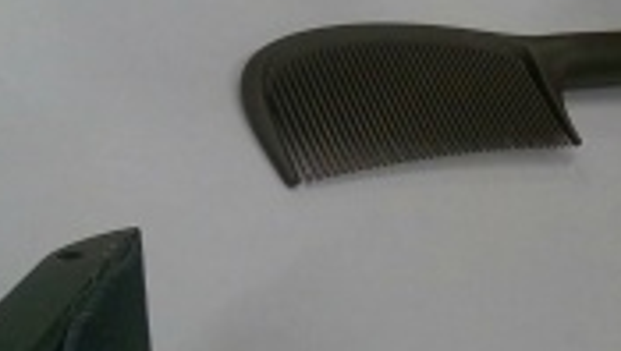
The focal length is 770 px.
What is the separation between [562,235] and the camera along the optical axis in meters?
0.225

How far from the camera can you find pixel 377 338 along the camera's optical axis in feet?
0.582

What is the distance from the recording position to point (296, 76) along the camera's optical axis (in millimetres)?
221

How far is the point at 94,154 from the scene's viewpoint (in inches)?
7.29

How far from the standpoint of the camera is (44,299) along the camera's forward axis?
79 mm

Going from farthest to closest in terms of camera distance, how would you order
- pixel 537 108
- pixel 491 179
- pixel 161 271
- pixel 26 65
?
pixel 537 108, pixel 491 179, pixel 26 65, pixel 161 271

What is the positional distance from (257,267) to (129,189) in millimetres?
35

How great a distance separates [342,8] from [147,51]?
74 millimetres

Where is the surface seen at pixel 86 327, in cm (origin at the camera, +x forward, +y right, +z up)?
(7.9, -2.3, -1.6)

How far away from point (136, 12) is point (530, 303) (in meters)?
0.135

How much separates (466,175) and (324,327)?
3.03 inches

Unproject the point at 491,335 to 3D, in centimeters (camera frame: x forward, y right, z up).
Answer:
(19.0, 4.6, -4.0)

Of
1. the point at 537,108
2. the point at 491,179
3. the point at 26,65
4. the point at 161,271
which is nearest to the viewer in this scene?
the point at 161,271

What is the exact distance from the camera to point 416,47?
0.796 ft

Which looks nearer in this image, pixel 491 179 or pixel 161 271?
pixel 161 271

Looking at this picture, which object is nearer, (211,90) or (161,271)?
(161,271)

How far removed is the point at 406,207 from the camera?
210 mm

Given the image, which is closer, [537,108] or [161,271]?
[161,271]

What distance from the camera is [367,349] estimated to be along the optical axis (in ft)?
0.572

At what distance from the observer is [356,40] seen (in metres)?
0.237

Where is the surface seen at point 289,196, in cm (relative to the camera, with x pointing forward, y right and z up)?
(19.8, -0.5, -0.6)

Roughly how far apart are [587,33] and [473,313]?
0.132 metres
